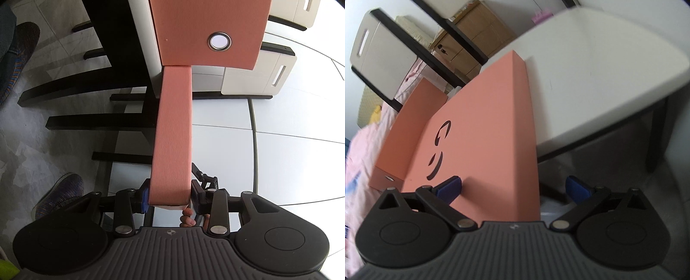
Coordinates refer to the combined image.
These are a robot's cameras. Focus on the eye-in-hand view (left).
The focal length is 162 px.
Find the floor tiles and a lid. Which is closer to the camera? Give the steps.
Floor tiles: pixel (291, 133), depth ≈ 67.4 cm
Lid: pixel (172, 137), depth ≈ 14.4 cm
Depths: 14.4 < 67.4
Answer: lid
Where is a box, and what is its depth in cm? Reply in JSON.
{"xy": [206, 30], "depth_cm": 12.9}
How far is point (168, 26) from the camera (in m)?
0.131
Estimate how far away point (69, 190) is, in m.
0.450
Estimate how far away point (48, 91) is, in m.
0.252
